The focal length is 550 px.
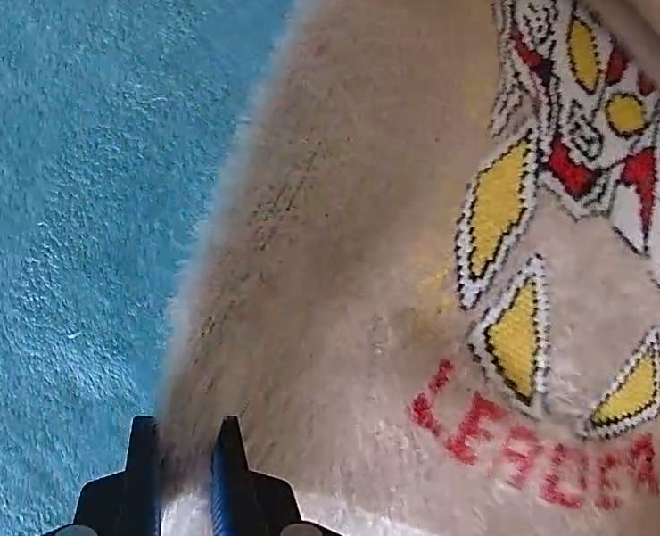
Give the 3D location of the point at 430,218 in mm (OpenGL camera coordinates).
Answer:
(31, 15, -166)

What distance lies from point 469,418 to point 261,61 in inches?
5.20

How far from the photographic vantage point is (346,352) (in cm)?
15.3

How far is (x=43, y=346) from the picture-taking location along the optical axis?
0.14 m

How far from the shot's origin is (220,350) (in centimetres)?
12.9

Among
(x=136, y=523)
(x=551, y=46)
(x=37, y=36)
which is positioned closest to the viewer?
(x=136, y=523)

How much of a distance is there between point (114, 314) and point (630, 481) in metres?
0.23

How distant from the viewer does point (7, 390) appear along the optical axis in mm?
141

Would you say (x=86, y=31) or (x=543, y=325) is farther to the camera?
(x=543, y=325)

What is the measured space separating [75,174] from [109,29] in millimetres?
47

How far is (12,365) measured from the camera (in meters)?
0.14

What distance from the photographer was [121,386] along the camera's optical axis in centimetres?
15.5

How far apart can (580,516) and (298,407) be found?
14.8 cm

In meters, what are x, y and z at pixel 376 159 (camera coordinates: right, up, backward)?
(0.014, 0.030, -0.152)

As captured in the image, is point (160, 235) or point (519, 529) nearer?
point (160, 235)

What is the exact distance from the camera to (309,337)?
0.478 ft

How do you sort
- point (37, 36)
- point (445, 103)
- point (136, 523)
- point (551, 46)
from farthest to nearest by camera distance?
point (551, 46)
point (445, 103)
point (37, 36)
point (136, 523)

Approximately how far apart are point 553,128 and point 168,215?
142 millimetres

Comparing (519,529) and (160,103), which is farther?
(519,529)

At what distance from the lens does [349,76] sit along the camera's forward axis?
146mm

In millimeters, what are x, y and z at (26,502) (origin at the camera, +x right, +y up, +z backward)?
(-94, -76, -144)

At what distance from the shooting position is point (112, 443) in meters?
0.15

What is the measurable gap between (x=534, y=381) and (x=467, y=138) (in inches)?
3.43
